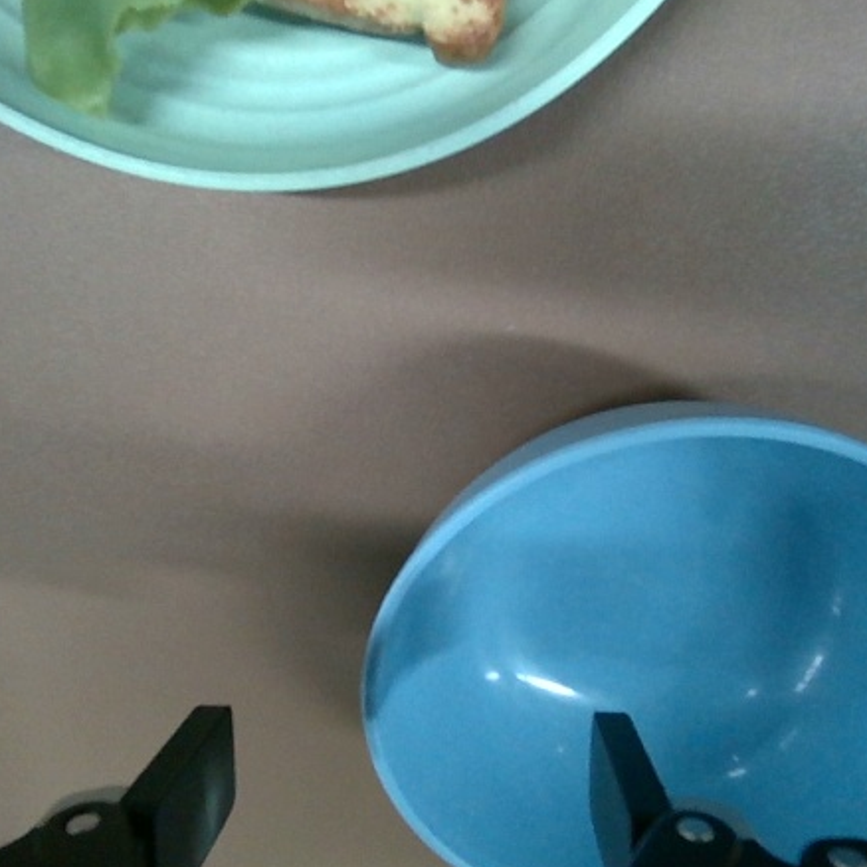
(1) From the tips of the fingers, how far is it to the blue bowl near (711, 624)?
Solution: 9.4 cm
